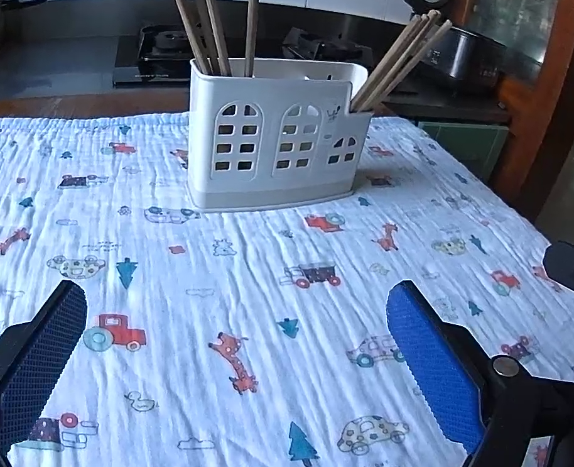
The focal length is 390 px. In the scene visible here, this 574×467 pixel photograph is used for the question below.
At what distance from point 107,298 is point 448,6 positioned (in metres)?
1.402

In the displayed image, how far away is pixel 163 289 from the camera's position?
0.298 metres

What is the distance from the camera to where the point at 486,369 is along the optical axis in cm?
7.7

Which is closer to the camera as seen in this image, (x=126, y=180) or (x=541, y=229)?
(x=126, y=180)

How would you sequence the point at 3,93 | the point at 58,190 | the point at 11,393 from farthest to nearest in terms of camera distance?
the point at 3,93, the point at 58,190, the point at 11,393

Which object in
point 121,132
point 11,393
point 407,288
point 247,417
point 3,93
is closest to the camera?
point 11,393

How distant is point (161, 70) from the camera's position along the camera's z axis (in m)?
0.745

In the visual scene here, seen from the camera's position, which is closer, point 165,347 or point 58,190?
point 165,347

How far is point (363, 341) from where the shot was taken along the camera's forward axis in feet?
0.962

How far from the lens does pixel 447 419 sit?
80 mm

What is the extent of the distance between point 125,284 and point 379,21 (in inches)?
51.94

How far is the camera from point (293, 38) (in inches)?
40.13

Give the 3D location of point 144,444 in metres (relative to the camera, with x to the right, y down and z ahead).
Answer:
(-0.081, 0.133, 0.201)

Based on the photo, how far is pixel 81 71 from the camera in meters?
0.692

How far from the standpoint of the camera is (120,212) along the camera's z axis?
1.186ft

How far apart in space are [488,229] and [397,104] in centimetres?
50.9

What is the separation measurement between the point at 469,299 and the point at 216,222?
26.4cm

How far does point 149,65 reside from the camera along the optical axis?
0.756 m

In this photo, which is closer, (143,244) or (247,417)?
(247,417)

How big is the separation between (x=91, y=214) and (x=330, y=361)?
0.262 metres

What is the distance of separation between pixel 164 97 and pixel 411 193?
437mm

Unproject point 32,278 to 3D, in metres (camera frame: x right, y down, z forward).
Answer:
(-0.207, 0.044, 0.270)

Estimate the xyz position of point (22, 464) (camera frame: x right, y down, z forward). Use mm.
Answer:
(-149, 148, 162)
